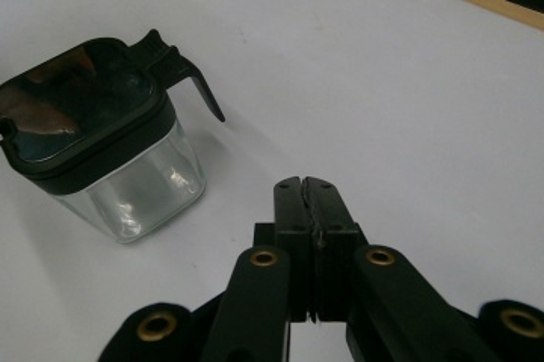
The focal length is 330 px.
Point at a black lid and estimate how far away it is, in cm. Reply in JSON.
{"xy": [80, 112], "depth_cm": 14.6}
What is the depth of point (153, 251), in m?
0.202
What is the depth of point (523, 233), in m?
0.189
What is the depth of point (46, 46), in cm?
32.6
